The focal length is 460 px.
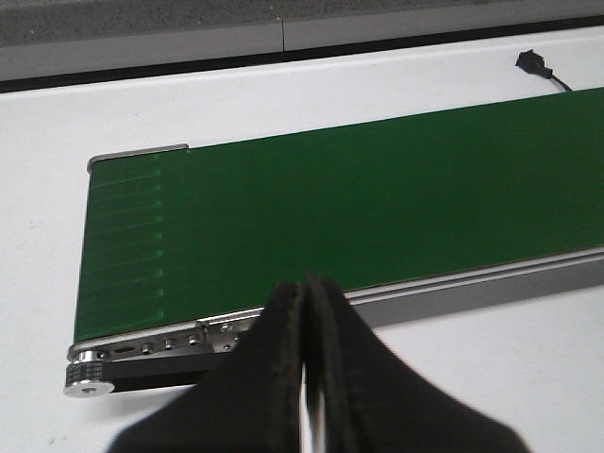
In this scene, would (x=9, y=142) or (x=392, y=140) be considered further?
(x=9, y=142)

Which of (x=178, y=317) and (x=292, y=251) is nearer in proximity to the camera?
(x=178, y=317)

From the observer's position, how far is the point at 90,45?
499 mm

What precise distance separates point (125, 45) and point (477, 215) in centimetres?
40.2

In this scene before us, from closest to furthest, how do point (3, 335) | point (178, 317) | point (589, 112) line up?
point (178, 317), point (3, 335), point (589, 112)

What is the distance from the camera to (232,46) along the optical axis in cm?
53.0

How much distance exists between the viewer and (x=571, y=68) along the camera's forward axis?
53.8 cm

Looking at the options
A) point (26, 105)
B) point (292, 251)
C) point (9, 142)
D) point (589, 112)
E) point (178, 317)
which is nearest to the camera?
point (178, 317)

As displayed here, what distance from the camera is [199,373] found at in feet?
0.957

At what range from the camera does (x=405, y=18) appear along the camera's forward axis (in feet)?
1.761

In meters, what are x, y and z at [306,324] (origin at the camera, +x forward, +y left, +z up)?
(0.110, -0.001, -0.028)

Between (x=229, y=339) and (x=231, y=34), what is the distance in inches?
13.65

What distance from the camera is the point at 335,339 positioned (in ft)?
0.275

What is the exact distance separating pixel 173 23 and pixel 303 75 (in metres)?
0.150

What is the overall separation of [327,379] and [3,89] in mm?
581

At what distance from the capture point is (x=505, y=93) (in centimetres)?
51.4

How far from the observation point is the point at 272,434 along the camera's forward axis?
0.189 ft

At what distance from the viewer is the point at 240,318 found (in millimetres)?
294

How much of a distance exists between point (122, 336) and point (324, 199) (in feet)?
0.537

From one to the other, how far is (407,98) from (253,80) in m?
0.174

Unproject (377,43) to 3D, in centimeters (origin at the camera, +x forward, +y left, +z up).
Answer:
(56.0, -9.0, 19.5)

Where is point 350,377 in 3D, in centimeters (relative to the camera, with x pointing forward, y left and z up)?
(7.1, -0.7, -2.6)

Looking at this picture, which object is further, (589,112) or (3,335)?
(589,112)
